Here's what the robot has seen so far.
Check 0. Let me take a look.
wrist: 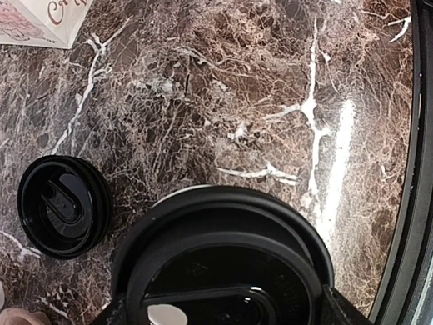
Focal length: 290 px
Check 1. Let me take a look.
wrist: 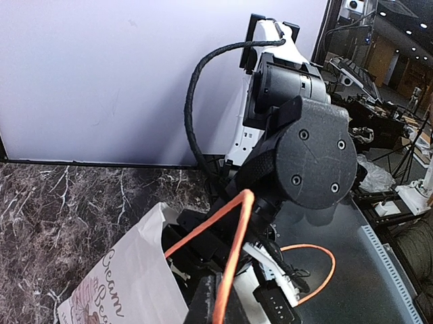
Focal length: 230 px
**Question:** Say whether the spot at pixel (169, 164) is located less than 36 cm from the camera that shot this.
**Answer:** No.

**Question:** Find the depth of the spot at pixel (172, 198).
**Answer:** 58.0 cm.

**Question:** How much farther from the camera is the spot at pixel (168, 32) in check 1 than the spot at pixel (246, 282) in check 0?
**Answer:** 42.0 cm.

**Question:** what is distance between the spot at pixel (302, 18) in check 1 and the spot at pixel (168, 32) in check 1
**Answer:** 36.7 cm.

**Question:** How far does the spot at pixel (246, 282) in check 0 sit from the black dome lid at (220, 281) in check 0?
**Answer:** 0.8 cm.

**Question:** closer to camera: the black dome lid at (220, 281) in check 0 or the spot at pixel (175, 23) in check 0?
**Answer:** The black dome lid at (220, 281) in check 0.

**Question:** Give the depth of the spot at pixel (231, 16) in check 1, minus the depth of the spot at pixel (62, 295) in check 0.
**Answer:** 25.3 cm.

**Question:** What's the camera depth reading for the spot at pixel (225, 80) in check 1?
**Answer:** 61.4 cm.

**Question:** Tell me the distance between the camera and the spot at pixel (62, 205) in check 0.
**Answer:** 22.7 cm.

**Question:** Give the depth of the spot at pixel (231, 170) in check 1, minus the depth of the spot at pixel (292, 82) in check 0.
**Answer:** 23.6 cm.

